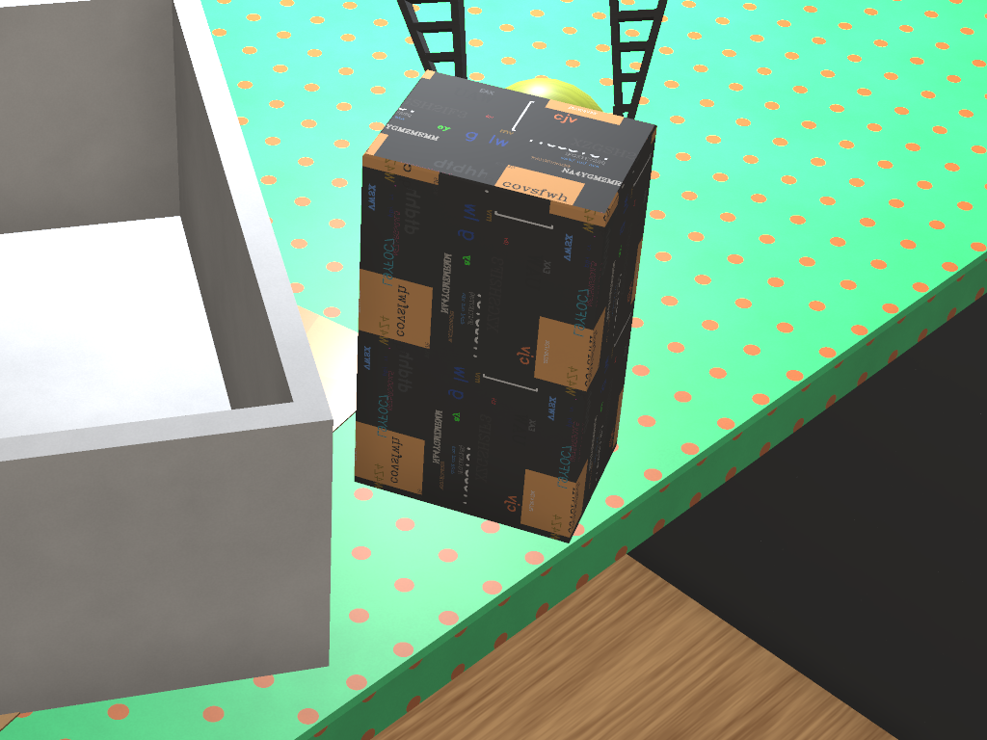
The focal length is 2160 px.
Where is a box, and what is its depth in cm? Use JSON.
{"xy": [497, 300], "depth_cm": 79.4}
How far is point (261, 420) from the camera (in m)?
0.72
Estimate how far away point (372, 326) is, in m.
0.82
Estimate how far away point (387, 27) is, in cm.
115.6
